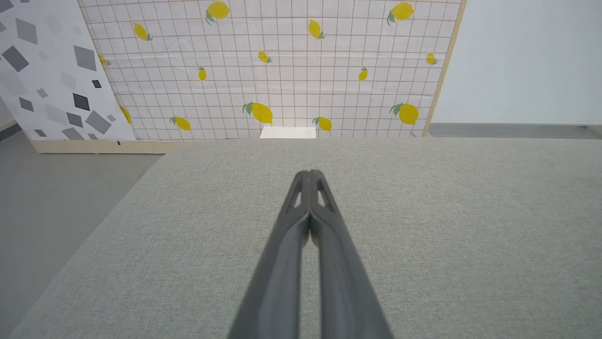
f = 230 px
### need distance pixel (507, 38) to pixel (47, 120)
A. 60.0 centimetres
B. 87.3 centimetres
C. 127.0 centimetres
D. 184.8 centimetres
D. 184.8 centimetres

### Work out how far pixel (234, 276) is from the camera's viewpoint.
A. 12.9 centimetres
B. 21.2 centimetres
B. 21.2 centimetres

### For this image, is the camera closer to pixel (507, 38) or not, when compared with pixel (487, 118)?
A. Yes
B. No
A. Yes

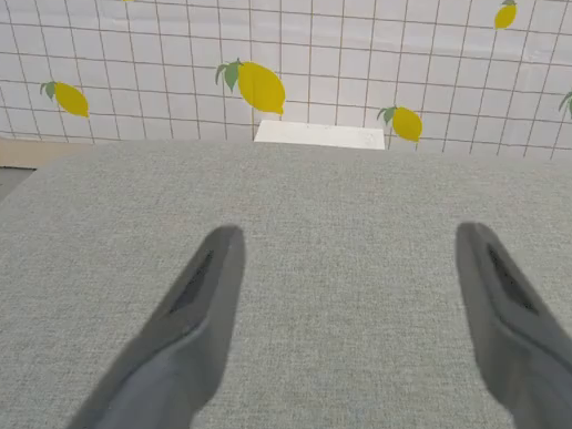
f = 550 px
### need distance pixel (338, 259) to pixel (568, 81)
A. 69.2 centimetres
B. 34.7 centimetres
A. 69.2 centimetres

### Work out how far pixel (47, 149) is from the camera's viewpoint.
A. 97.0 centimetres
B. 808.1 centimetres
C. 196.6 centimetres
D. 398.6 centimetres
A. 97.0 centimetres

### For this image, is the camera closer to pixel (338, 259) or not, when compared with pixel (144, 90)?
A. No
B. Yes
B. Yes

